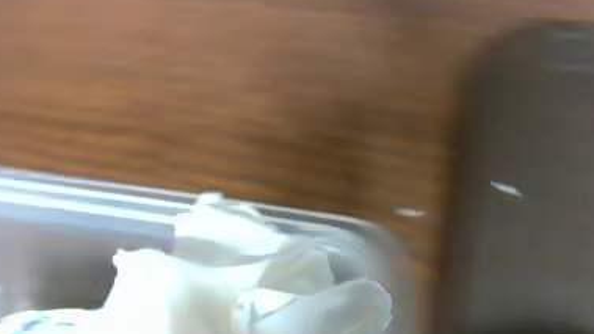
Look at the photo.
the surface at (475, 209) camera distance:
0.257 m.
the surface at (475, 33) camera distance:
0.287 m.
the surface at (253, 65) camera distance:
0.297 m.
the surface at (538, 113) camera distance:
0.268 m.
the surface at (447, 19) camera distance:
0.291 m.
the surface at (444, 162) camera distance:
0.266 m.
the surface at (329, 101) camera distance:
0.285 m.
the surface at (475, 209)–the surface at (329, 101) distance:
0.095 m.
